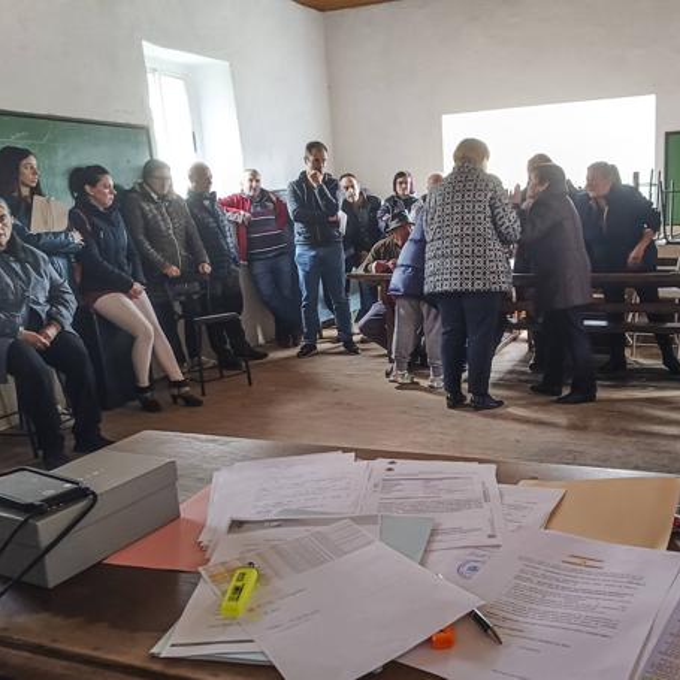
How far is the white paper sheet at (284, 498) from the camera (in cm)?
113.5
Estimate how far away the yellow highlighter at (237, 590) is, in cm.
82.1
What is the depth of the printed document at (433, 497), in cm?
107.2
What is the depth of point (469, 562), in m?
0.98
